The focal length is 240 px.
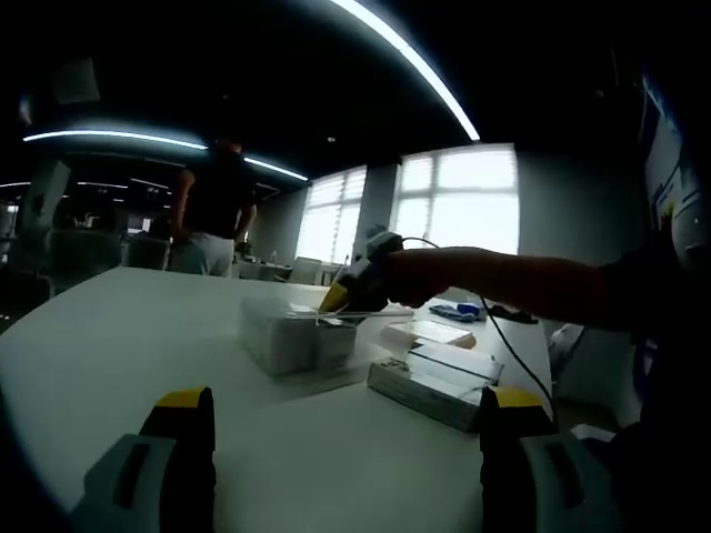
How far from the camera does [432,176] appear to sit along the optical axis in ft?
8.213

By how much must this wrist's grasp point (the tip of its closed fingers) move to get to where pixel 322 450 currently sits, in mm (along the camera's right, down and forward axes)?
(-18, 67, 7)

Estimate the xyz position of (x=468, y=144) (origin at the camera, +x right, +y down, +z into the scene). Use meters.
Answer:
(1.350, -1.585, 2.141)

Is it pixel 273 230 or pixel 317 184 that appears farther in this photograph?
pixel 273 230

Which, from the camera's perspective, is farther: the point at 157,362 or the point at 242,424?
the point at 157,362

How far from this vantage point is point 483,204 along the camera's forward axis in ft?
6.710

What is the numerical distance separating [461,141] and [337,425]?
3.016 m

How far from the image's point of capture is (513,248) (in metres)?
1.810

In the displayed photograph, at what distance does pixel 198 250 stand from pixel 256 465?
4.279 feet

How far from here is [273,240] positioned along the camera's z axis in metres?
4.970

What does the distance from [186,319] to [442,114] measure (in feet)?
9.957

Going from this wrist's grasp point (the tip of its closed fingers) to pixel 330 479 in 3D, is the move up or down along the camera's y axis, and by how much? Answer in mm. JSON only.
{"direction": "down", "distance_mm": 69}

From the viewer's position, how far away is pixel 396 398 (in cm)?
21.8

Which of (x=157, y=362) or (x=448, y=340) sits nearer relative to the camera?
(x=157, y=362)

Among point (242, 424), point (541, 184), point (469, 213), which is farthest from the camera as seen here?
point (469, 213)

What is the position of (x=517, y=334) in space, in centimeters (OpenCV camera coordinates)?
(59.8, 19.3, 68.1)

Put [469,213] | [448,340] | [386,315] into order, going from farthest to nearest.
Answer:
[469,213], [448,340], [386,315]

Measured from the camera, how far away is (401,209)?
110.77 inches

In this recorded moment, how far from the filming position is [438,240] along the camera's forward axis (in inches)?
95.54

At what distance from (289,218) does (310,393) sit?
15.818 feet

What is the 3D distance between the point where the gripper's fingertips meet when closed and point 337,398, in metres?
0.109

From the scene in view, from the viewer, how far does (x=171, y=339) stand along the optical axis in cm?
23.6

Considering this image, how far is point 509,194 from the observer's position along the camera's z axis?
1.835 m

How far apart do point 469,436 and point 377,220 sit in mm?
3080

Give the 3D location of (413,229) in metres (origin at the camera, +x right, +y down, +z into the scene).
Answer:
(0.733, -0.617, 2.670)

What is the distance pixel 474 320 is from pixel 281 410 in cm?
94.2

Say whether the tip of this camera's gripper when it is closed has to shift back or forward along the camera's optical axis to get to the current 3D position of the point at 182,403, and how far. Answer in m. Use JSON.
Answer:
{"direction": "back", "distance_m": 0.054}
